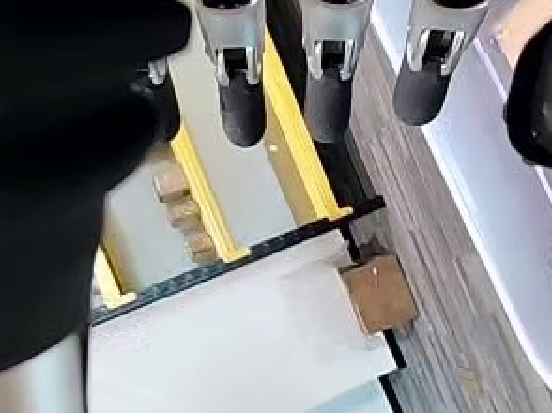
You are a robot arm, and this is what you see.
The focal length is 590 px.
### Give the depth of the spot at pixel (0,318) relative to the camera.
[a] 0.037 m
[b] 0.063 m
b

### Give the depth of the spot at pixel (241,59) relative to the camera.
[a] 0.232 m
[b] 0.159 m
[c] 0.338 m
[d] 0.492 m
b

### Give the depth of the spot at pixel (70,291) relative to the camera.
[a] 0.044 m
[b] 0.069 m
b

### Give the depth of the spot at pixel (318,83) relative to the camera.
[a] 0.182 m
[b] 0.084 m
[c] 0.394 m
a

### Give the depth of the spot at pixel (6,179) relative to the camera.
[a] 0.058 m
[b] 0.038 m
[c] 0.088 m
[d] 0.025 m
a

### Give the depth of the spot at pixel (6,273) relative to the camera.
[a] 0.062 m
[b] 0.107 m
a

